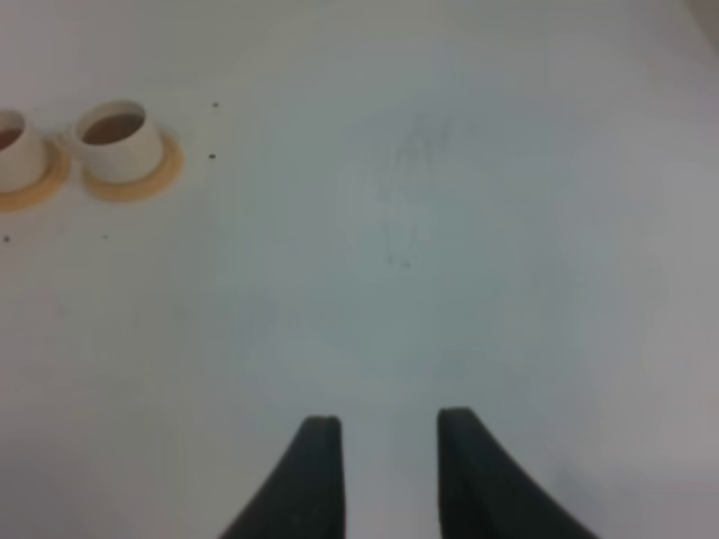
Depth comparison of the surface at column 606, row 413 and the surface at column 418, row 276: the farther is the surface at column 418, row 276.
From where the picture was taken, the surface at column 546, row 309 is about 0.387 m away.
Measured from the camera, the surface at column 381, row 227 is 0.434 m away.
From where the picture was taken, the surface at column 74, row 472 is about 0.097 m away.
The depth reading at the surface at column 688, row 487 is 0.099 m.
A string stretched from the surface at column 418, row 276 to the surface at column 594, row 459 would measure 0.140 m.
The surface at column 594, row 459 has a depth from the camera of 0.332 m.
